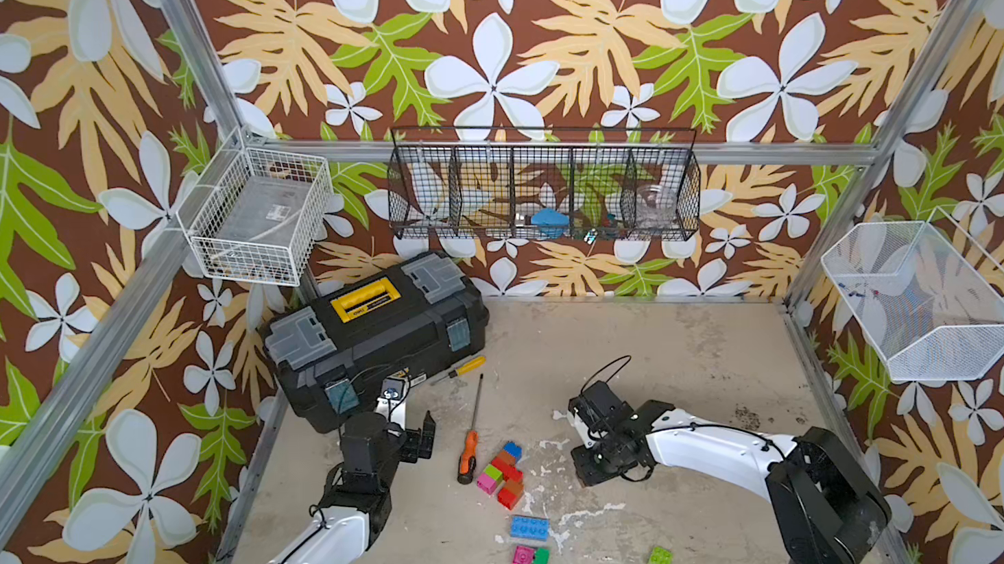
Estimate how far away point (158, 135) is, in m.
0.744
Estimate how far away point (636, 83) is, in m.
0.863
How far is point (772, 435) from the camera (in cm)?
54.2
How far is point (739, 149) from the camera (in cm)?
96.6
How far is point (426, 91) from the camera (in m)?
0.876
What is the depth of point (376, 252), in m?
1.170
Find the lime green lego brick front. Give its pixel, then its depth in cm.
(661, 560), 83.7 cm
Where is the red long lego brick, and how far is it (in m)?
(509, 471), 0.923 m
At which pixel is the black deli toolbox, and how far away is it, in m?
(348, 349), 0.903 m
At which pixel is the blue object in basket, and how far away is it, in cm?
(551, 223), 96.2 cm
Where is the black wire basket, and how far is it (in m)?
(546, 184), 1.021 m
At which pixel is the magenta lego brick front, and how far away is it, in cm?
(522, 558), 83.5 cm
